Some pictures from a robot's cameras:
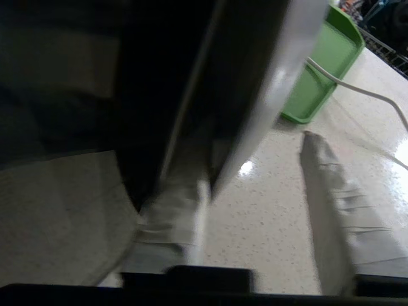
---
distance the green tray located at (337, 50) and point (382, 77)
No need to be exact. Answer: 0.11m
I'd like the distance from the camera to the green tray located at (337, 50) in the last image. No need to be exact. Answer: 0.51m
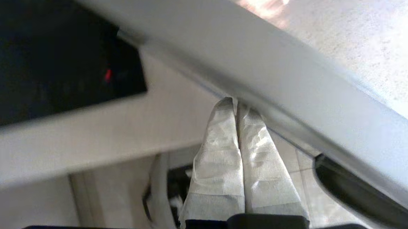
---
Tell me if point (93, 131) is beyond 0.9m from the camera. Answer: no
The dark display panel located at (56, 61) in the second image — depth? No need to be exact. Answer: 0.39m
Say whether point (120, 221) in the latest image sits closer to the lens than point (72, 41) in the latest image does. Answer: no
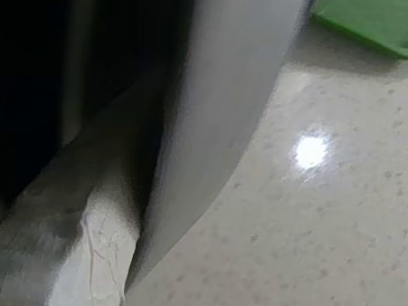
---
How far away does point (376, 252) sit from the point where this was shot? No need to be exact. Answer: 0.29m
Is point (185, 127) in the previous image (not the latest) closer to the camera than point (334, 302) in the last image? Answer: no
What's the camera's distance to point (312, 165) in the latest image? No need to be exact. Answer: 0.30m
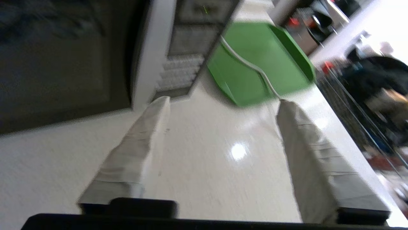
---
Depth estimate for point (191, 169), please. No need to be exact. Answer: 0.38m
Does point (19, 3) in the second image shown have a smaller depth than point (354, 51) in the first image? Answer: yes
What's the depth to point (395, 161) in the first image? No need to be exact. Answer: 0.38m
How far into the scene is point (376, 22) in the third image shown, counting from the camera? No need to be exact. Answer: 0.37m
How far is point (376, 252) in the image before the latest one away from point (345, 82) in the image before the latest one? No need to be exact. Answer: 0.11m
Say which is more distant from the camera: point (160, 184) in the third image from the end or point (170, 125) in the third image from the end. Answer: point (160, 184) in the third image from the end
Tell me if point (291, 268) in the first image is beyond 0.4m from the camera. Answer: no
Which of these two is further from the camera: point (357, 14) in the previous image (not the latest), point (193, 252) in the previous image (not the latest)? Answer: point (357, 14) in the previous image (not the latest)
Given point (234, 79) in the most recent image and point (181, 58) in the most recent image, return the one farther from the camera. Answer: point (234, 79) in the most recent image
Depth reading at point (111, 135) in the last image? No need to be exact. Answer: 0.36m
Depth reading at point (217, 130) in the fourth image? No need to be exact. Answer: 0.45m
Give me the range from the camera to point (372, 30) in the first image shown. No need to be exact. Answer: 0.87m
